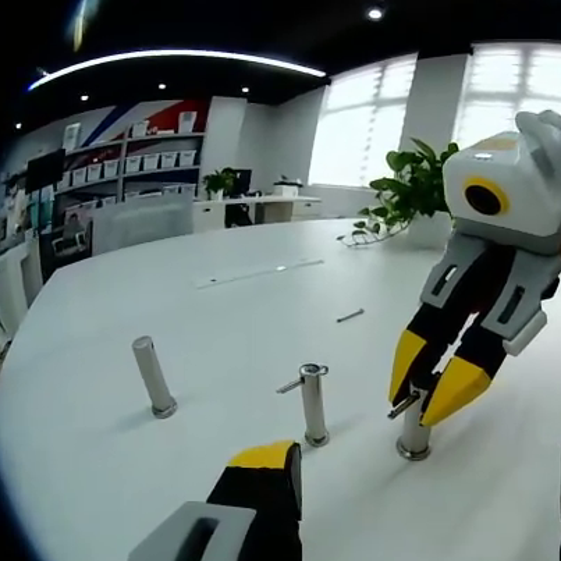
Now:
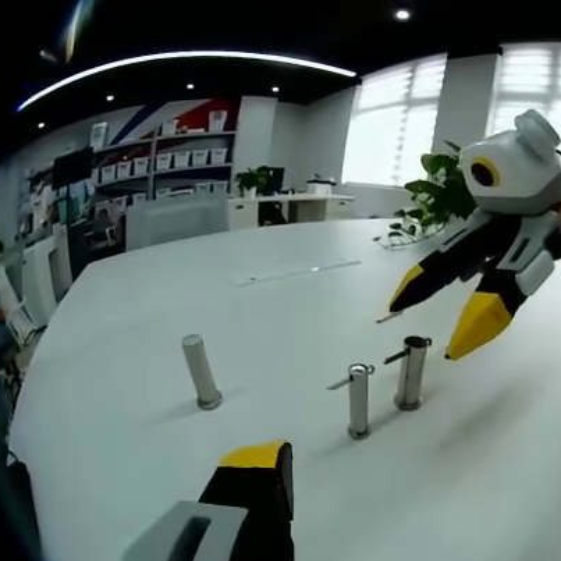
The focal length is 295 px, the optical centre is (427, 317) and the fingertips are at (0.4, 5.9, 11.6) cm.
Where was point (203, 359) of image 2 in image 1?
[155, 363]
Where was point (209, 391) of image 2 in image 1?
[163, 398]
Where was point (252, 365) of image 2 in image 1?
[208, 369]
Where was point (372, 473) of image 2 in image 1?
[333, 483]
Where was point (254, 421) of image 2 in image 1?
[209, 428]
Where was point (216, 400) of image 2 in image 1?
[170, 407]
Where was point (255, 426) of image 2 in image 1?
[211, 434]
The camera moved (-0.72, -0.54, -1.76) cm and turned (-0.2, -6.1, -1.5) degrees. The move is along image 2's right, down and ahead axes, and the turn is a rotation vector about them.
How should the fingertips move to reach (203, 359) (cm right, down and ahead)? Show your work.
In image 1: (155, 363)
Lens distortion: too large to triangulate
Depth ≈ 18.7 cm
Right of the camera ≈ -18.2 cm
Down from the camera ≈ 3.4 cm
Offset = (right, down, depth) − fingertips = (-18.2, 3.4, 18.7) − (0.4, 5.9, 11.6) = (-18.6, -2.5, 7.1) cm
Would closing now pinch that exact spot? no
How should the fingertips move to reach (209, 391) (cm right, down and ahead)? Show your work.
In image 1: (163, 398)
Lens distortion: too large to triangulate
Depth ≈ 19.5 cm
Right of the camera ≈ -18.6 cm
Down from the camera ≈ 6.4 cm
Offset = (right, down, depth) − fingertips = (-18.6, 6.4, 19.5) − (0.4, 5.9, 11.6) = (-19.0, 0.5, 7.9) cm
Would closing now pinch that exact spot? no
